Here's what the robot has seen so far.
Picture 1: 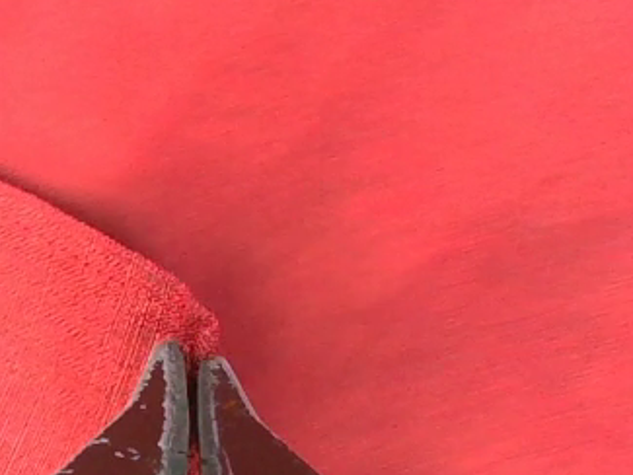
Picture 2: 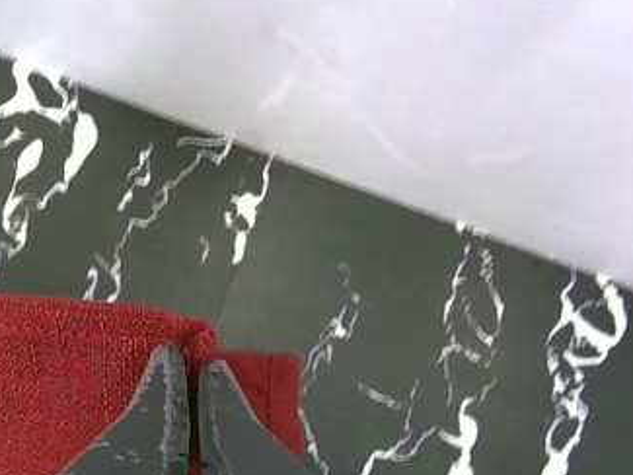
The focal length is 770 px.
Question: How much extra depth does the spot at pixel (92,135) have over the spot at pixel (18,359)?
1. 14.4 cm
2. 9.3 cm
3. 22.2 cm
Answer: 2. 9.3 cm

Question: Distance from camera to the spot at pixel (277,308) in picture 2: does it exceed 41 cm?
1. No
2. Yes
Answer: 1. No

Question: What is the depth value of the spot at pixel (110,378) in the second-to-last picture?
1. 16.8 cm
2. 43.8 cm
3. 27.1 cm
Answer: 1. 16.8 cm

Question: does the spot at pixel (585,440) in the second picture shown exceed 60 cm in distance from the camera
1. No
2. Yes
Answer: 1. No

